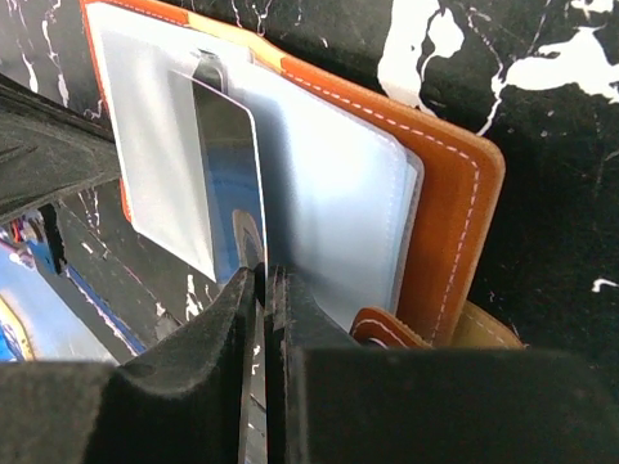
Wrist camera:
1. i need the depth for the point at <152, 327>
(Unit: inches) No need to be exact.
12 in
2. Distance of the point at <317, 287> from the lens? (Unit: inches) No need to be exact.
5 in
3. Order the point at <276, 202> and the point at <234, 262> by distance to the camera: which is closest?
the point at <276, 202>
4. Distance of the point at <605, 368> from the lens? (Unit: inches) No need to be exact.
4 in
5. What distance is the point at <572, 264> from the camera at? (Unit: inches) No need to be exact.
4 in
